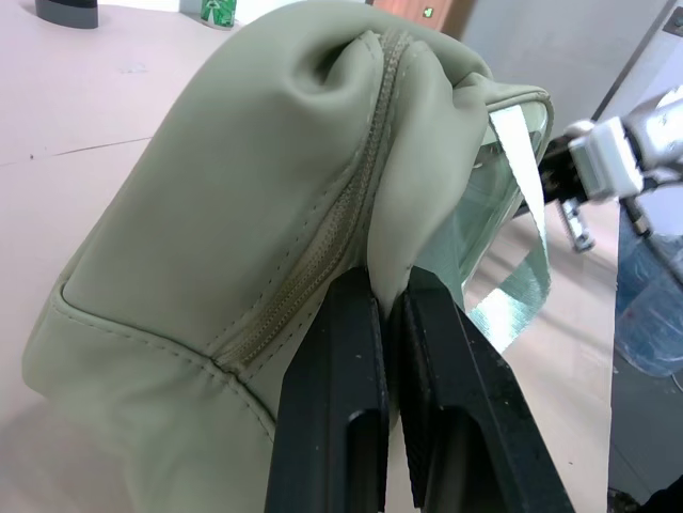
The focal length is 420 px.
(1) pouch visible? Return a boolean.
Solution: True
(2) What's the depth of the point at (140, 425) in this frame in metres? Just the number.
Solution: 0.112
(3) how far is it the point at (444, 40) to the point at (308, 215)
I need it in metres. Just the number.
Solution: 0.057
